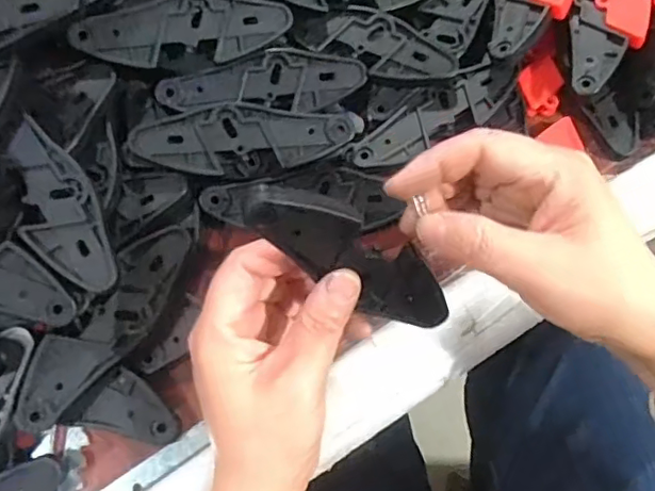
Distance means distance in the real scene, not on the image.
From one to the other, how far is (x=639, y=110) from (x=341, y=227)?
0.811 feet

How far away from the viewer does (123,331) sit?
0.331 meters

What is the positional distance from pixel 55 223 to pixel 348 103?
196mm

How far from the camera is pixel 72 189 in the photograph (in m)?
0.324

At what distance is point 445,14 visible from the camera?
0.394m

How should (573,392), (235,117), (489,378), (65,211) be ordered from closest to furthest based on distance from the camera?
(65,211) < (235,117) < (573,392) < (489,378)

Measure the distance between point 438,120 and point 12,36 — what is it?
9.50 inches

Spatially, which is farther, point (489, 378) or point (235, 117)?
point (489, 378)

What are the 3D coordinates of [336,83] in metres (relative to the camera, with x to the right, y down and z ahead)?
(0.005, -0.102, 0.379)

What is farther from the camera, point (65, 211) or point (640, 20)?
point (640, 20)

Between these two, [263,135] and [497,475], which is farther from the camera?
[497,475]

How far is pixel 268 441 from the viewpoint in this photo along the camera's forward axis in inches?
10.40

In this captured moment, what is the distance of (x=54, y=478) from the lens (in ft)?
1.043

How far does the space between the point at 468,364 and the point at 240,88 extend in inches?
8.42

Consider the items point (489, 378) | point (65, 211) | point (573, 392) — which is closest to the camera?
point (65, 211)

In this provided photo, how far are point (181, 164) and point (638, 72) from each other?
0.296m

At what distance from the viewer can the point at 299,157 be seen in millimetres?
358

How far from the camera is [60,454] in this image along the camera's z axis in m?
0.332

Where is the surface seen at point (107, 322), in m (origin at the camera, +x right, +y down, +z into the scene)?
(-0.118, 0.041, 0.331)

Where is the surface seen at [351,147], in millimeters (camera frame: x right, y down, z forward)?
(15, -60, 371)

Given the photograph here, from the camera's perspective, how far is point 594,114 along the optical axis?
38.8 cm

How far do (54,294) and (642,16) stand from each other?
1.252ft

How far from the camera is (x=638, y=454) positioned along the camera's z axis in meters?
0.448
